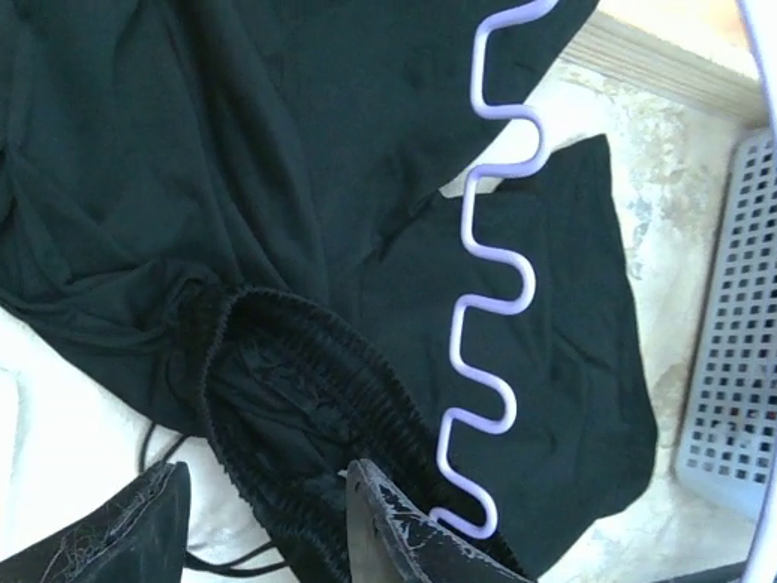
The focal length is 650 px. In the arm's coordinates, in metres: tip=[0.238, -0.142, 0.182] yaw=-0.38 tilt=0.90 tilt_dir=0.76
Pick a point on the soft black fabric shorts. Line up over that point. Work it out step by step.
Soft black fabric shorts: at (150, 180)
Where the gripper would land: (110, 405)
Gap right in the image ≈ 0.017 m
Gap up in the image ≈ 0.104 m
Image right, in the arm's axes = (cos(yaw), sin(yaw)) = (cos(-0.38), sin(-0.38)) = (0.929, -0.371)
Image up, in the arm's axes = (-sin(yaw), cos(yaw)) = (0.371, 0.929)
Move = gap right × image right + gap up × image up = 0.017 × (0.929, -0.371) + 0.104 × (0.371, 0.929) = (0.054, 0.090) m
New position = tip + move = (0.238, -0.142) + (0.054, 0.090) = (0.292, -0.052) m
Distance to move = √(0.054² + 0.090²) = 0.105 m
Already lined up (within 0.02 m)? 0.105 ≥ 0.02, so no
